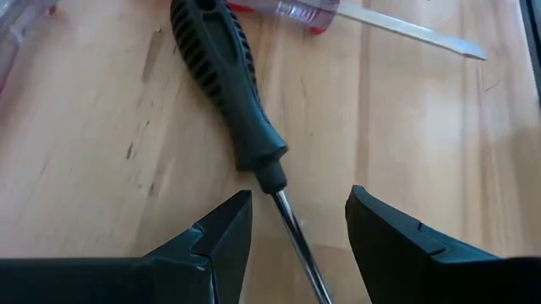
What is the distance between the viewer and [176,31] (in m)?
0.111

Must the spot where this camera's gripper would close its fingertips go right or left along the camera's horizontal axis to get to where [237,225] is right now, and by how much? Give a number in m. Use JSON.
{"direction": "left", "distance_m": 0.021}

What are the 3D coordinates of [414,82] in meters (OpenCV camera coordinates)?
(0.085, -0.043, 0.163)

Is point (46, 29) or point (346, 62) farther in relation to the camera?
point (346, 62)

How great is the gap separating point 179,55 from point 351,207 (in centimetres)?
9.9

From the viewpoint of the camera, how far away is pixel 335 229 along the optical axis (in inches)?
4.83

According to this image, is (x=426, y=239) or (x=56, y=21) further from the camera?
(x=56, y=21)

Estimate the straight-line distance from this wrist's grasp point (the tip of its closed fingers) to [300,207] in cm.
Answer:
1.2

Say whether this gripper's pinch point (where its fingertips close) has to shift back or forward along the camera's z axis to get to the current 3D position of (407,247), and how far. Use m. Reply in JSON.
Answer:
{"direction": "back", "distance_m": 0.046}

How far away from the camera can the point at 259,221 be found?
114 millimetres

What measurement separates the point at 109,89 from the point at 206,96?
0.128 feet

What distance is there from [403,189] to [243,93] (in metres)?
0.095

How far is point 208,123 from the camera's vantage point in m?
0.120

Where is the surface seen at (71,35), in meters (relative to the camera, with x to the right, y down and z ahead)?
(-0.084, -0.050, 0.113)

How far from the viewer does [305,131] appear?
0.434 ft

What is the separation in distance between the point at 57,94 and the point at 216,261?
9.6 cm

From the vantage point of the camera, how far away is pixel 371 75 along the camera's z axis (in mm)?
154

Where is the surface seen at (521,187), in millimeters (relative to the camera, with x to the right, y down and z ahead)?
(151, 20, 164)

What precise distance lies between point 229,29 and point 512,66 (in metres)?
0.209

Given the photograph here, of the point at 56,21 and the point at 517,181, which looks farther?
the point at 517,181

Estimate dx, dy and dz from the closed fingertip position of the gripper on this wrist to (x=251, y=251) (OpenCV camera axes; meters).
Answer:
(-0.019, 0.020, 0.001)

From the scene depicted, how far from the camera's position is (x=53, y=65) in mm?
108

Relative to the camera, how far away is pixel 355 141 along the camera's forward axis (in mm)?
139

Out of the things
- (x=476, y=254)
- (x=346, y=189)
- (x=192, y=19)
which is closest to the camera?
(x=476, y=254)

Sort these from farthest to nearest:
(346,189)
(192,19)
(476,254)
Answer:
(346,189) → (192,19) → (476,254)

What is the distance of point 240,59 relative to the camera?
0.355 ft
